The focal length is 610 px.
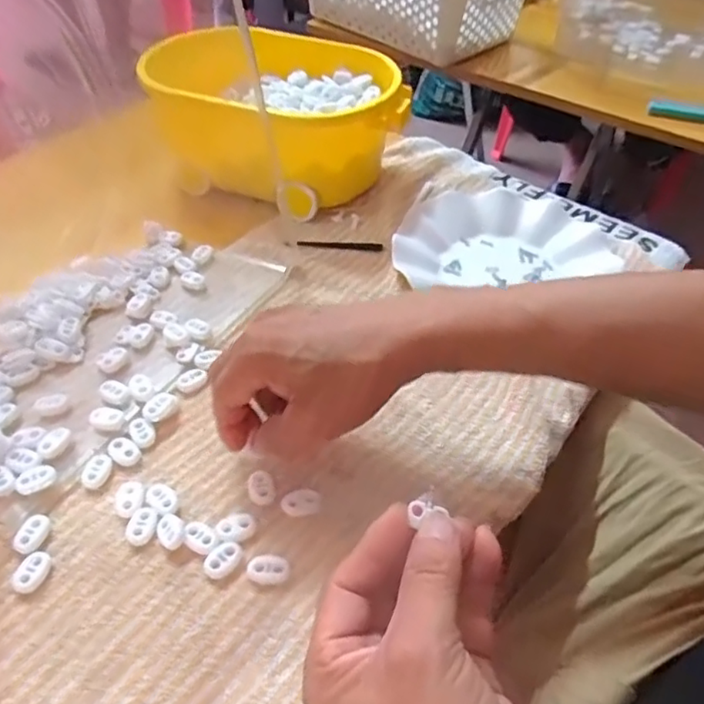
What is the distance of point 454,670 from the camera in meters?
0.21

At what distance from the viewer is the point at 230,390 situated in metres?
0.33

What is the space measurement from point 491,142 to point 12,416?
1.54m

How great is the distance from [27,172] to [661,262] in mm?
633

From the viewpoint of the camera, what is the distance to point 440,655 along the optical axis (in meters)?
0.21

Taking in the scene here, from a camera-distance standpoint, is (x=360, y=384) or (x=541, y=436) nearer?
(x=360, y=384)

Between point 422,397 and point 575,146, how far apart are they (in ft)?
3.94

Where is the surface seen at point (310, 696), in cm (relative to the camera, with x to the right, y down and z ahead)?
(-1.6, 13.3, 23.6)

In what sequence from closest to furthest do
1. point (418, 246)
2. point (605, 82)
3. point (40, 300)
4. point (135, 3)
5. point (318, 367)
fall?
point (318, 367) < point (40, 300) < point (418, 246) < point (605, 82) < point (135, 3)

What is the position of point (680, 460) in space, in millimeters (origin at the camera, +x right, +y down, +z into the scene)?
(241, 80, 451)

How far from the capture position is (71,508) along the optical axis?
1.188 ft

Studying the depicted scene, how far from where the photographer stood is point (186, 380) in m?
0.42

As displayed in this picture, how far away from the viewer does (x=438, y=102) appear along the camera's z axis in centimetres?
175.2

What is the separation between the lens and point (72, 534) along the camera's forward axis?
352mm

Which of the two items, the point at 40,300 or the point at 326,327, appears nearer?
the point at 326,327

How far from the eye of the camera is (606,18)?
0.98m

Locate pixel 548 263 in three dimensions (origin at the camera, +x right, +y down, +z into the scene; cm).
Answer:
(16.9, -7.6, 52.8)

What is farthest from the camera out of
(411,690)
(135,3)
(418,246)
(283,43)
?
(135,3)

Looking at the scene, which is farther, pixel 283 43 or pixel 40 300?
pixel 283 43

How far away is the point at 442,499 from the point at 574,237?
29.7 cm

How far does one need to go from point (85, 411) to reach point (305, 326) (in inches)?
7.13

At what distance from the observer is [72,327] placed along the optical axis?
44.6 cm

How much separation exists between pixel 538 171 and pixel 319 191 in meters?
1.25
